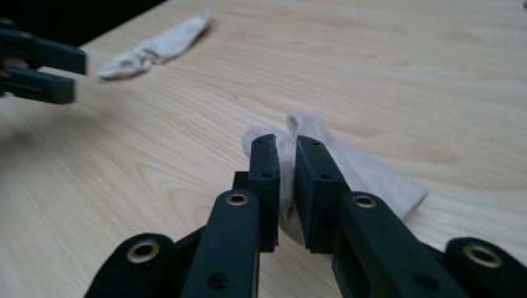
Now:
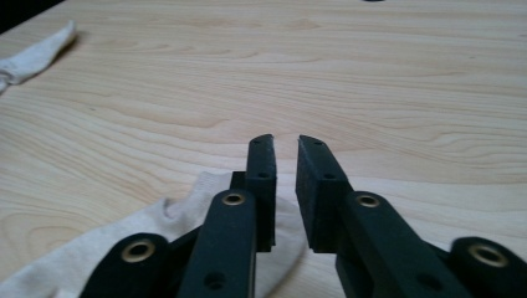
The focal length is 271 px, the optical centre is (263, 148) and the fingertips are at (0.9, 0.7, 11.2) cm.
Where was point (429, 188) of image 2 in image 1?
out of view
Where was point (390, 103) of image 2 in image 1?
out of view
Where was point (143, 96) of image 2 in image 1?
[287, 92]
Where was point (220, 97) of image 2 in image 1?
[375, 105]
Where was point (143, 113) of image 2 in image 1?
[290, 110]
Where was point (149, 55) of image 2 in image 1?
[286, 50]
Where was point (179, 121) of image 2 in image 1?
[332, 124]
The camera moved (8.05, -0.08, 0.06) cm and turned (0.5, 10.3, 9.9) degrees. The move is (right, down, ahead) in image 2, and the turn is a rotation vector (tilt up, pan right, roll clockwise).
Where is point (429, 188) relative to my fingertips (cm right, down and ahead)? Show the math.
Match in image 1: out of view, so can't triangulate
Depth by eye ≈ 15.1 cm
Right of the camera ≈ 9.4 cm
Down from the camera ≈ 2.2 cm
From the fingertips = (right, down, depth) - fingertips = (9.4, 2.2, 15.1) - (0.9, 0.7, 11.2) = (8.5, 1.5, 3.9) cm
Would the fingertips close on that exact spot? no
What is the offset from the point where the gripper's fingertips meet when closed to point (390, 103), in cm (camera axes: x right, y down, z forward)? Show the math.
Match in image 1: out of view, so can't triangulate
Depth by eye ≈ 19.8 cm
Right of the camera = (x - centre x) · depth / focal length = (390 - 263) · 19.8 / 271 = 9.3 cm
Down from the camera = (y - centre y) · depth / focal length = (103 - 148) · 19.8 / 271 = -3.3 cm
From the fingertips = (right, down, depth) - fingertips = (9.3, -3.3, 19.8) - (0.9, 0.7, 11.2) = (8.4, -4.0, 8.6) cm
Would the fingertips close on that exact spot? no
